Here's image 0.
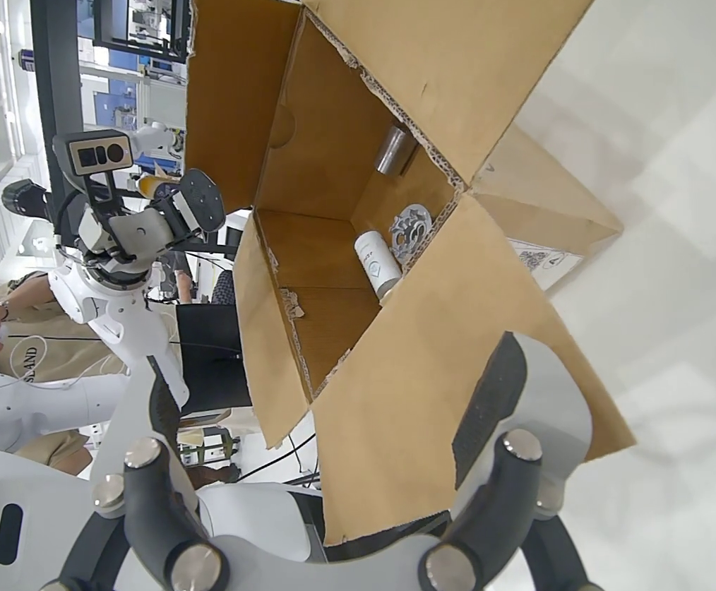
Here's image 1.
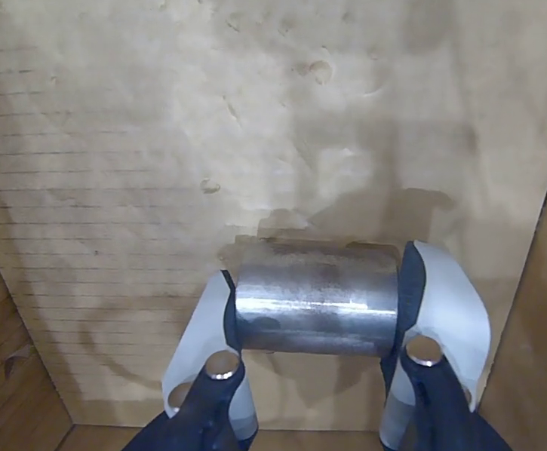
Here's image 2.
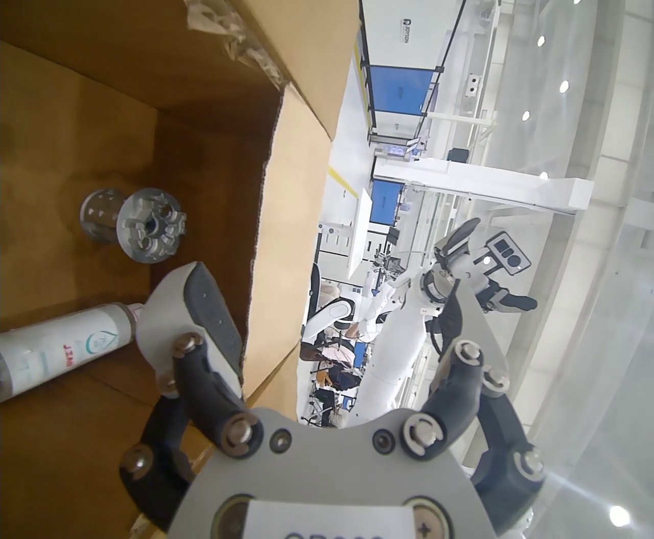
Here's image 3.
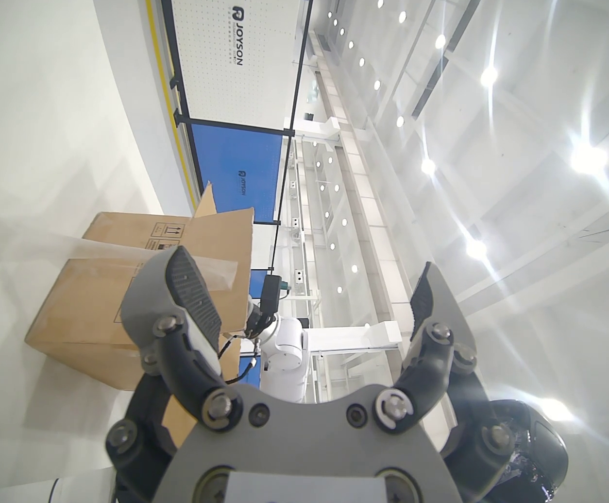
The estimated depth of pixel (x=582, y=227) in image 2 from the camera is 146.9 inches.
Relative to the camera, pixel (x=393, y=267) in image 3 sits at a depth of 191.1 inches.
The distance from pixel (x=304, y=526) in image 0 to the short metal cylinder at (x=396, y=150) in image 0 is 24.4 inches.
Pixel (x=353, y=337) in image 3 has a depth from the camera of 174.3 inches.
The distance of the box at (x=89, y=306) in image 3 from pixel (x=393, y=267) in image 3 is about 198.8 inches.
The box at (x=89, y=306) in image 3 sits 11.9 inches from the camera.
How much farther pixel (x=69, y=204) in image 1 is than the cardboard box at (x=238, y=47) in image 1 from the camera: 1.2 inches.
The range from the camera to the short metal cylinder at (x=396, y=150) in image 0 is 15.6 inches.
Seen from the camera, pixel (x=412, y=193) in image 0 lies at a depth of 16.0 inches.
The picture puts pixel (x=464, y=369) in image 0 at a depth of 5.8 inches.
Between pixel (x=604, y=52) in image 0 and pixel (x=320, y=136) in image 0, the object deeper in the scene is pixel (x=320, y=136) in image 0.
